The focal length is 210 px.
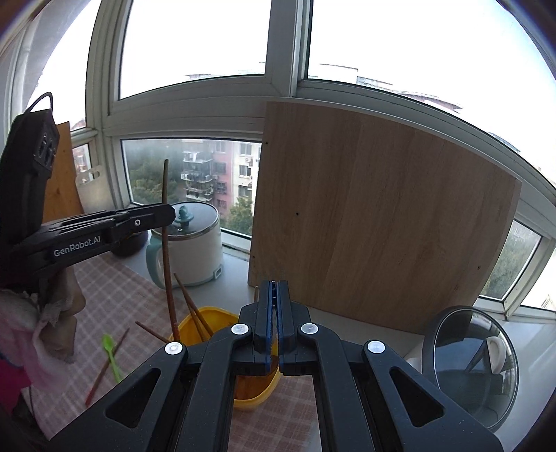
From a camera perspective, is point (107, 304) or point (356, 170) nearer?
point (356, 170)

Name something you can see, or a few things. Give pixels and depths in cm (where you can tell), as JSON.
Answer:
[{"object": "stick", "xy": [165, 243]}, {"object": "checked cloth", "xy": [115, 288], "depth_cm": 43.1}]

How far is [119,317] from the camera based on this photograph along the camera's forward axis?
36.5 cm

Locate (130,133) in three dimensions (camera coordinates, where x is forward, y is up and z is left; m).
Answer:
(0.533, 0.321, 0.473)

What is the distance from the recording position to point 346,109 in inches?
11.94

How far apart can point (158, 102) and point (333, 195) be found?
0.52 meters

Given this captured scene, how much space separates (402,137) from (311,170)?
17.4 cm

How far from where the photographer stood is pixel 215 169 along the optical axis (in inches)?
22.30

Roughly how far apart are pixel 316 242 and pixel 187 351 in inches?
14.19

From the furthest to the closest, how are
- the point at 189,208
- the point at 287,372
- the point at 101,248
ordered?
the point at 189,208 → the point at 101,248 → the point at 287,372

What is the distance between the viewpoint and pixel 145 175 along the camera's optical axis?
2.243 feet

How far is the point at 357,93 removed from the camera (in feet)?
1.10

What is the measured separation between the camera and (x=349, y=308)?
43.1cm

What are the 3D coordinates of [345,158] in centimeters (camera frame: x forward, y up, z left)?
(33.4, 12.3, -12.0)

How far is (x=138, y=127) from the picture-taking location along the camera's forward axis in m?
0.50

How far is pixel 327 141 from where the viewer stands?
0.33 metres

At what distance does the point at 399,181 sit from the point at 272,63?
0.33 meters

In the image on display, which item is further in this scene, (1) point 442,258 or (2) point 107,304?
(2) point 107,304
